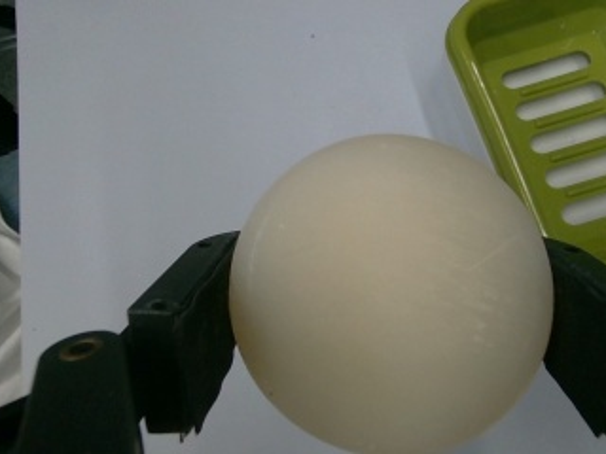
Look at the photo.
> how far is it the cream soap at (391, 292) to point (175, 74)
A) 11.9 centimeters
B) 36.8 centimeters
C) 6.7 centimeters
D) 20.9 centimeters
D
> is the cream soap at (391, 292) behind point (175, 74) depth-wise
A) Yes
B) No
B
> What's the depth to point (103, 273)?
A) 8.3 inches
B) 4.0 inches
A
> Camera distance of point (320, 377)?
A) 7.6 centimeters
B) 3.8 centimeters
A
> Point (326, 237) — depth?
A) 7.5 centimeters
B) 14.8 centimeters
A
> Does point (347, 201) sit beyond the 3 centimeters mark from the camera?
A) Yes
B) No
A
